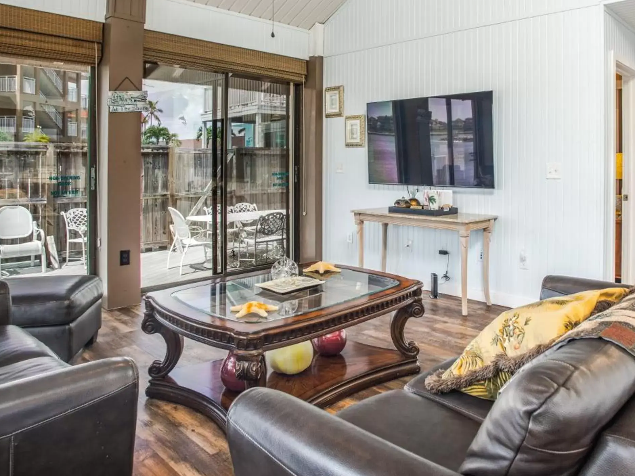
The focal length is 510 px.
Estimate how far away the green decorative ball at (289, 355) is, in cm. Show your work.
Edges: (267, 364), (314, 352)
Real size ~ 24.3 cm
Size in the image = sqrt((314 - 267)**2 + (364 - 352)**2) = 49 px
Depth = focal length * real size / size in the image = 510 * 24.3 / 49 = 252.9 cm
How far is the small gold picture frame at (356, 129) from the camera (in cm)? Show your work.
Edges: (355, 115), (354, 147)
Real size ~ 35.1 cm
Size in the image = sqrt((355 - 354)**2 + (147 - 115)**2) = 32 px
Depth = focal length * real size / size in the image = 510 * 35.1 / 32 = 559.4 cm
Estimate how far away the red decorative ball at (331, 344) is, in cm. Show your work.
Edges: (313, 347), (346, 337)
Real size ~ 19.3 cm
Size in the image = sqrt((346 - 313)**2 + (347 - 337)**2) = 34 px
Depth = focal length * real size / size in the image = 510 * 19.3 / 34 = 289.5 cm
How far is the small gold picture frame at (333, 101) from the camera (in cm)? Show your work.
Edges: (333, 86), (333, 117)
Real size ~ 35.1 cm
Size in the image = 117 - 86 = 31 px
Depth = focal length * real size / size in the image = 510 * 35.1 / 31 = 577.5 cm
